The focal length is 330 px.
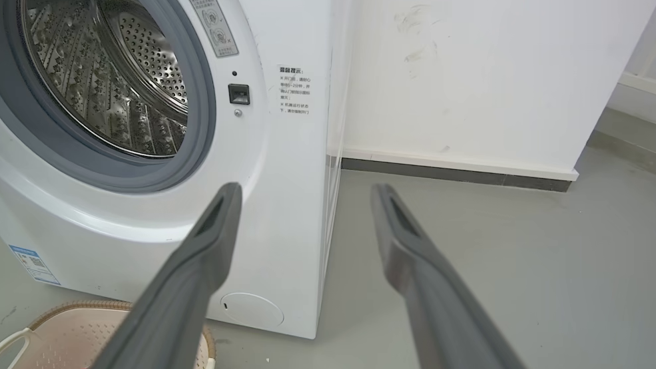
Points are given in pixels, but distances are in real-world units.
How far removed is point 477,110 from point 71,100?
3.069 ft

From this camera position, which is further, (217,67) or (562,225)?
(562,225)

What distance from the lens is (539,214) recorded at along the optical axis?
94.7cm

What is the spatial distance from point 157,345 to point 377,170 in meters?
1.030

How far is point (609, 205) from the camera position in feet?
3.248

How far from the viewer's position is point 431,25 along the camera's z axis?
80.7cm

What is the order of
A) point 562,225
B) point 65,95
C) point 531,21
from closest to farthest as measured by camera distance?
1. point 65,95
2. point 531,21
3. point 562,225

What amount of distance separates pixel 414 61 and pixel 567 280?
0.627 metres

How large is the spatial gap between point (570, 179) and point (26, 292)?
141.8 cm

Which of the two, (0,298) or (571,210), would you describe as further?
(571,210)

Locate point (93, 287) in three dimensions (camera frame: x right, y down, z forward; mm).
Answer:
(-464, 204, 612)

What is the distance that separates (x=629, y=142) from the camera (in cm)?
118.5

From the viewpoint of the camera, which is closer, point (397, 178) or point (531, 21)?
point (531, 21)

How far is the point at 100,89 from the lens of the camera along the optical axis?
631 mm

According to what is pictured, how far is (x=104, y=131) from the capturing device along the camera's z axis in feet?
1.774

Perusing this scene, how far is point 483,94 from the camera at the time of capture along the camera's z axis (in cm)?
89.0

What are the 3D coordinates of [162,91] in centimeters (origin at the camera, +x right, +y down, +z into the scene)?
(-40.5, -22.7, 76.2)

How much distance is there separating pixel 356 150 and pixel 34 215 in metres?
0.800

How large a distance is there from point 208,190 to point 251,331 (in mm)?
337

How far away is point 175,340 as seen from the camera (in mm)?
63

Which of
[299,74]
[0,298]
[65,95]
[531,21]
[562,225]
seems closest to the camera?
[299,74]

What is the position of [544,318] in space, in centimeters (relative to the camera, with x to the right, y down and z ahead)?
(43.4, 26.9, 69.5)

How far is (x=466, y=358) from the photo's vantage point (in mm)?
64
